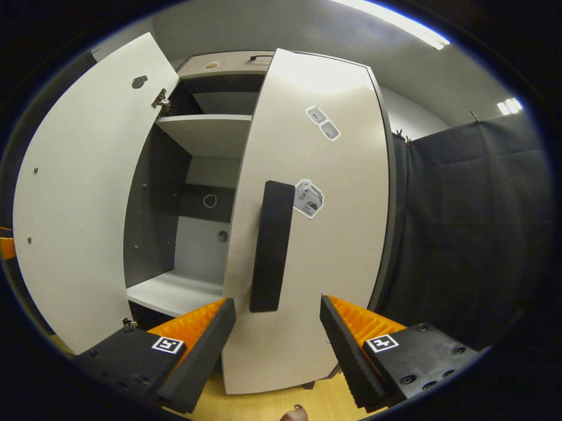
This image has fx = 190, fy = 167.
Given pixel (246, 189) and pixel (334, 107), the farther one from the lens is pixel (334, 107).
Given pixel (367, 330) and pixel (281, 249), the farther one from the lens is pixel (281, 249).
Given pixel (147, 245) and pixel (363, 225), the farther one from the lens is pixel (147, 245).
